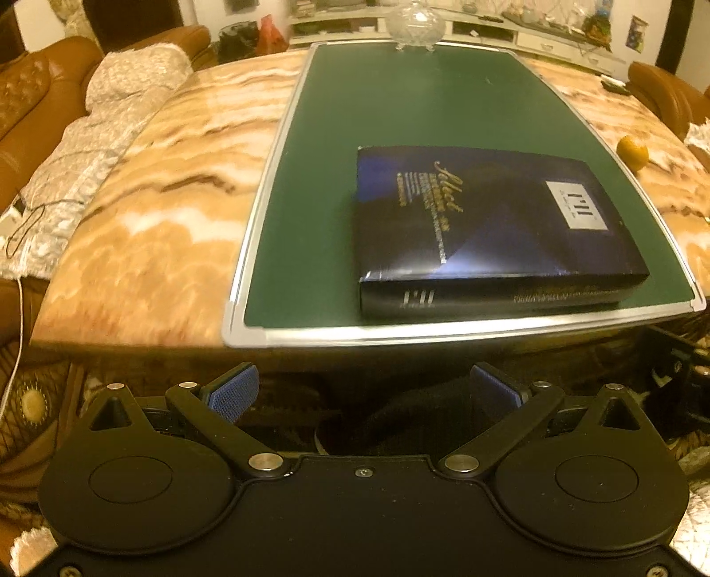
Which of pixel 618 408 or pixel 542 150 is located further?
pixel 542 150

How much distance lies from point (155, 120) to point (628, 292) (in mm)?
872

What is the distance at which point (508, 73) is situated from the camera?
60.0 centimetres

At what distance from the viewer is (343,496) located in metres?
0.051

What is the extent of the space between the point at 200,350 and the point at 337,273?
14.8 cm

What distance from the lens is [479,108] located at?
48.2 centimetres

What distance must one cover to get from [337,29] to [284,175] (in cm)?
187.0

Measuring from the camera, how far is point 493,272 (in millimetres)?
225

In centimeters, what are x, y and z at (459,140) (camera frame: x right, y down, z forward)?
(13.7, -20.6, 42.3)

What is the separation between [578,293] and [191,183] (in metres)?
0.484

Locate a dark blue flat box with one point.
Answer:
[493,231]

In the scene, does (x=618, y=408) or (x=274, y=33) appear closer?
(x=618, y=408)

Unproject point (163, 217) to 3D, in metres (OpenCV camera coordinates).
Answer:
(-0.263, -0.090, 0.376)

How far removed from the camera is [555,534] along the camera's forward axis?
0.035 meters

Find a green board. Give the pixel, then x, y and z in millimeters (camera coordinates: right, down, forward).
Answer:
(399, 116), at (57, -260, 461)

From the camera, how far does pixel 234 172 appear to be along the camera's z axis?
41.6cm

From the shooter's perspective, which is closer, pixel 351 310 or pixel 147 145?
pixel 351 310

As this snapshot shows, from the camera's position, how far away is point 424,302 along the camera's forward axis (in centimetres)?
24.7

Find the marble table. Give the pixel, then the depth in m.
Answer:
[147,221], 0.375 m

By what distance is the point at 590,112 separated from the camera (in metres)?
0.549
